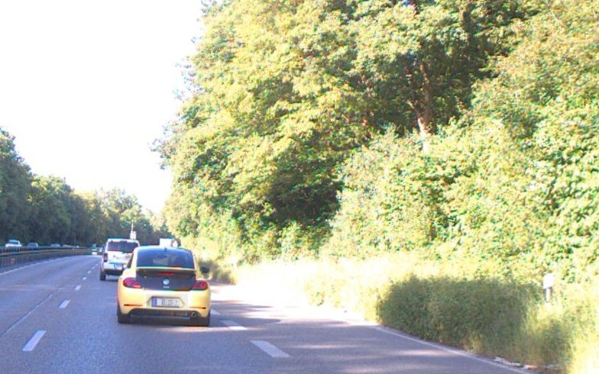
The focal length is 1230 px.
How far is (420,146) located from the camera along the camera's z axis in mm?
51737

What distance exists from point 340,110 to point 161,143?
2504 cm

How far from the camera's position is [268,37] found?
175 feet

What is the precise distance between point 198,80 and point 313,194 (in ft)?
29.6

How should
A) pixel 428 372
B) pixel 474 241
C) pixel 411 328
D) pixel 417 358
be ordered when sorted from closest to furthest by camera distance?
1. pixel 428 372
2. pixel 417 358
3. pixel 411 328
4. pixel 474 241

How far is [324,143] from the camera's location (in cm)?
5580

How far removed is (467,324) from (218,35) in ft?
148

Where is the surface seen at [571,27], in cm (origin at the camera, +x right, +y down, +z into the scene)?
(634, -356, 3026)

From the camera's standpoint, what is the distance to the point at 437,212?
41.9 m

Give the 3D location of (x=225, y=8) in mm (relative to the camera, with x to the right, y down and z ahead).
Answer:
(-4154, -9594, 69868)

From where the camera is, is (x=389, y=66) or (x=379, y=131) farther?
(x=379, y=131)

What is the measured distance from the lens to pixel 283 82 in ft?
172

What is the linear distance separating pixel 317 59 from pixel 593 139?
24.0 meters

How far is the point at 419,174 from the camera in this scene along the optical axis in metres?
43.2

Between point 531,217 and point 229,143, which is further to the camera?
point 229,143

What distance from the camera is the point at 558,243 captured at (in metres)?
26.4

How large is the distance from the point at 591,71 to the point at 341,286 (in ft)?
41.7

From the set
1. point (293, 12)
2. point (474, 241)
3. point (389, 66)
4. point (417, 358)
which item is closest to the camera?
point (417, 358)

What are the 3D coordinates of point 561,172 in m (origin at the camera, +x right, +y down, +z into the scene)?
(5.35, -0.28, 26.31)

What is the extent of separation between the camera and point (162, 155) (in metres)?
76.7

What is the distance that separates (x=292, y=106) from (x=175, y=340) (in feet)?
112

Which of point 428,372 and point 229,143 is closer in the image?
point 428,372

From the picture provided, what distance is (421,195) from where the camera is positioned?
135 feet
